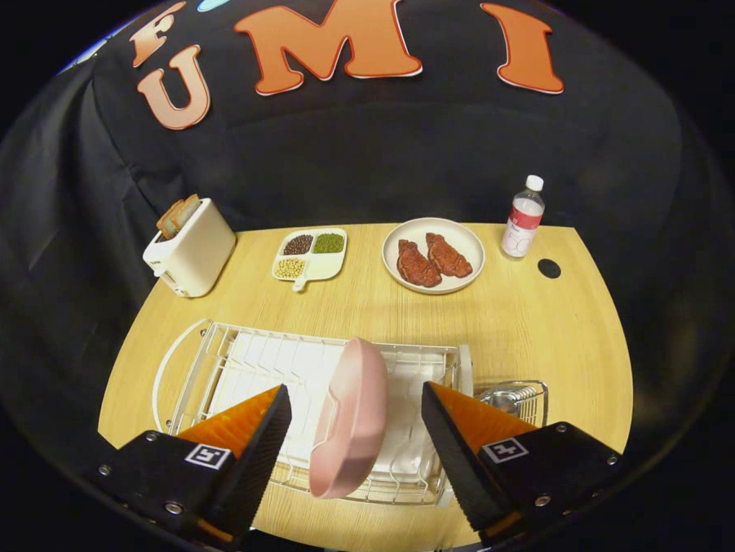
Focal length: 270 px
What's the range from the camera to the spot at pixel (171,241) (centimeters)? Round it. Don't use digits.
forty-two centimetres
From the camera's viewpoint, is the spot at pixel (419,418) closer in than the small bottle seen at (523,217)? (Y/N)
Y
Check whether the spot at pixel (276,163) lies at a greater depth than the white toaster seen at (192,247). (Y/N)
Y
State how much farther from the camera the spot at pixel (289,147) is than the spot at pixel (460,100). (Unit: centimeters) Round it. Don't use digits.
fifteen centimetres
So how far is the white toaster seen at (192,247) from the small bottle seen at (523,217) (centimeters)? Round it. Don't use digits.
sixty-four centimetres
